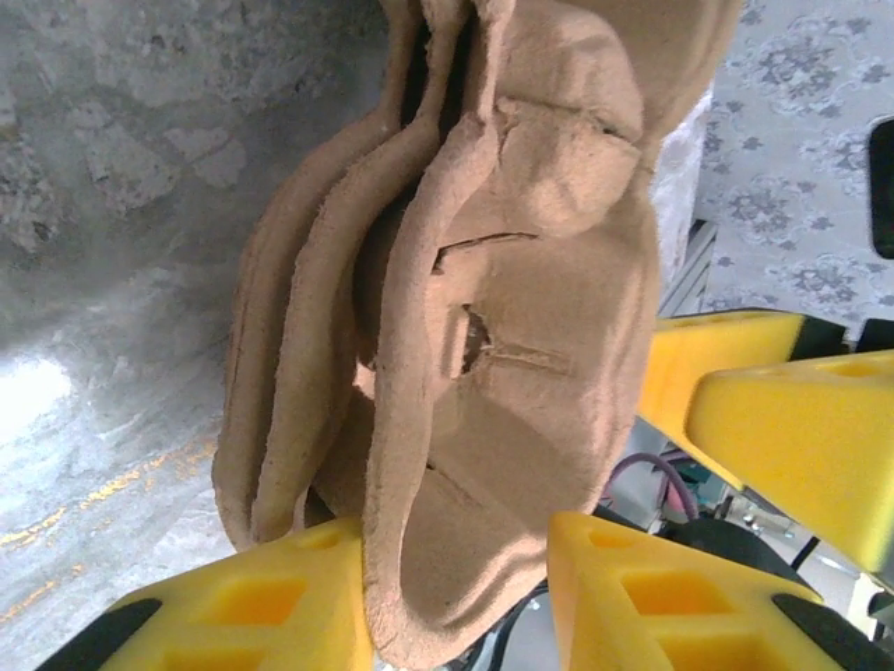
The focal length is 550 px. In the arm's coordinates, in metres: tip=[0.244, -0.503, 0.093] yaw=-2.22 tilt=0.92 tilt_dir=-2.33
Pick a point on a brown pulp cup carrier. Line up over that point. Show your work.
Brown pulp cup carrier: pixel (472, 457)
Where the gripper would land: (219, 386)
Error right in the picture ≈ 0.022 m
Error up in the picture ≈ -0.004 m
Picture right, in the arm's axes = (cos(yaw), sin(yaw)) = (cos(-2.22), sin(-2.22)) = (-0.605, -0.797)
Picture up, in the arm's axes = (-sin(yaw), cos(yaw)) = (0.797, -0.605)
Move = error right × picture right + error up × picture up = 0.022 × (-0.605, -0.797) + (-0.004) × (0.797, -0.605) = (-0.016, -0.015) m
New position = tip + move = (0.244, -0.503) + (-0.016, -0.015) = (0.228, -0.518) m
Length of the move = √((-0.016)² + (-0.015)²) = 0.022 m
Lined up to begin with (within 0.02 m)? 0.022 ≥ 0.02, so no
